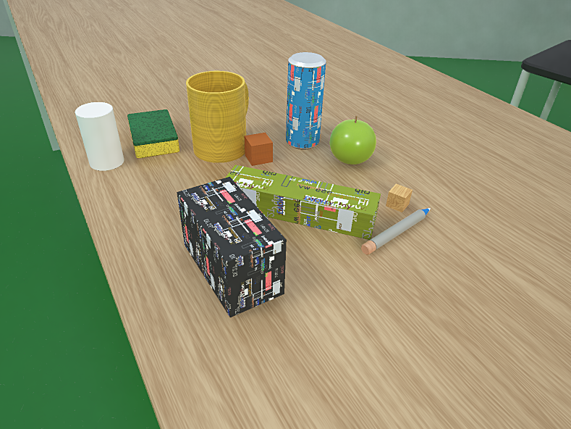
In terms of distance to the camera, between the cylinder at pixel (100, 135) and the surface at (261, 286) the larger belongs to the cylinder at pixel (100, 135).
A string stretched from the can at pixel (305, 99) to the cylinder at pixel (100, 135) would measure 284 mm.
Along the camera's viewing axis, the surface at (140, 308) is 445 mm out.
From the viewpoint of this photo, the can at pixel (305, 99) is 643 mm away.
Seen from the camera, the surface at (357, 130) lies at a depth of 628 mm.
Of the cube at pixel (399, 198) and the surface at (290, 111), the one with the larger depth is the surface at (290, 111).
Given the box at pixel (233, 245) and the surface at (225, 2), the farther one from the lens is the surface at (225, 2).
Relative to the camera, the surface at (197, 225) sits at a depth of 439 mm.
